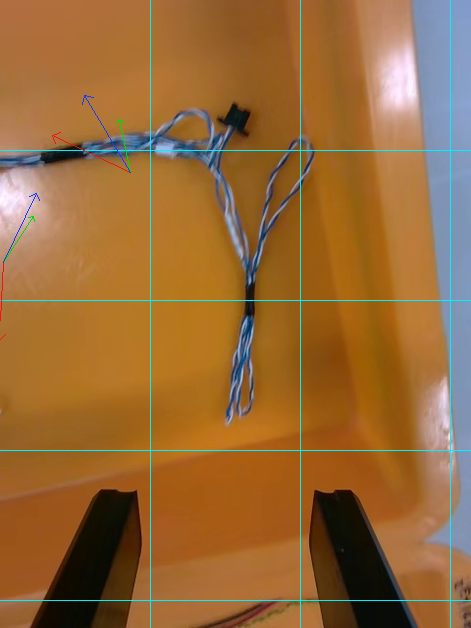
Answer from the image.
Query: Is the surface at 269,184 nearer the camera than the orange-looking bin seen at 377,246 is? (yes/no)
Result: no
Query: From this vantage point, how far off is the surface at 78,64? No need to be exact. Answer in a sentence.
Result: That's 16 centimeters.
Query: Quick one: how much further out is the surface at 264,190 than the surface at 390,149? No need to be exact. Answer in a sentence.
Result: That's about 5 centimeters.
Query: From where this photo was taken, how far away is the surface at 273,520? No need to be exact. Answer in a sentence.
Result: The surface at 273,520 sits about 17 centimeters away.
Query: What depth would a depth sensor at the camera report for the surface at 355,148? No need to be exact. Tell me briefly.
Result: Depth: 14 centimeters.
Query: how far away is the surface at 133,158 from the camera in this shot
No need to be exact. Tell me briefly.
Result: Estimated at 18 centimeters.
